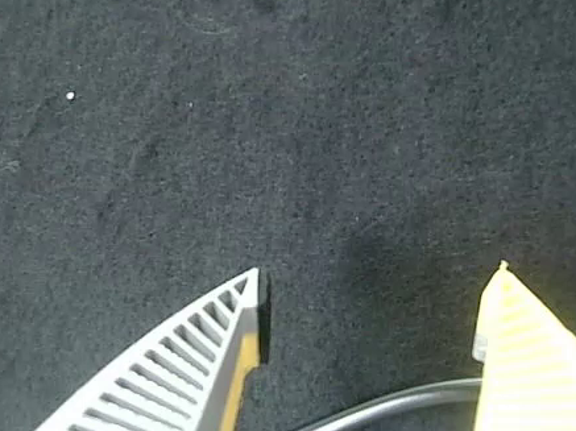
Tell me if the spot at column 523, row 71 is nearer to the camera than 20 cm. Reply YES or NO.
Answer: YES
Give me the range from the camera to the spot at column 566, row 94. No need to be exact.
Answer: approx. 13 cm
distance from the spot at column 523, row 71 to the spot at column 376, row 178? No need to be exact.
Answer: approx. 4 cm
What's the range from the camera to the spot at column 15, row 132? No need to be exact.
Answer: approx. 17 cm
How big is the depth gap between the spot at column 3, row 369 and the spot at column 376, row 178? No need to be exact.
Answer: approx. 3 cm
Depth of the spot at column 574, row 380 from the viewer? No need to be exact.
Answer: approx. 9 cm
